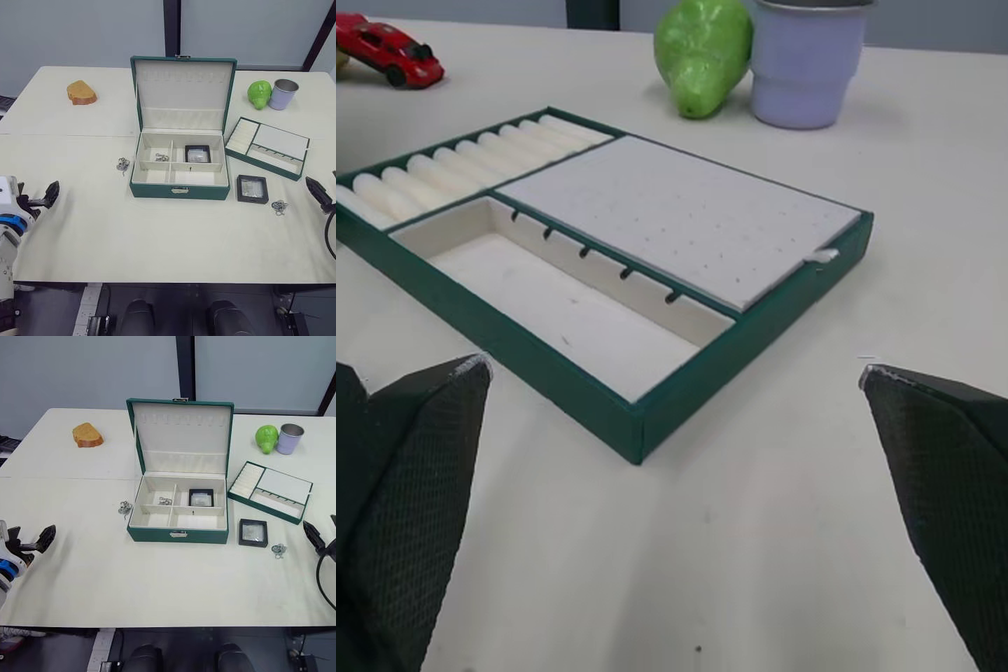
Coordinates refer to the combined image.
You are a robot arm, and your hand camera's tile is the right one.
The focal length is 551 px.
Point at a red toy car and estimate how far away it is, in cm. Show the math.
Pixel: (385, 51)
Endpoints: (371, 67), (394, 28)
Span in pixels = √((394 - 371)² + (67 - 28)²) = 45 px
Physical span ≈ 3.7 cm
Distance = focal length × physical span / span in pixels = 551 × 3.7 / 45 = 45.3 cm
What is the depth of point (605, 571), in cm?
13.8
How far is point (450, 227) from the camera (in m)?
0.24
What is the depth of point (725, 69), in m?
0.38
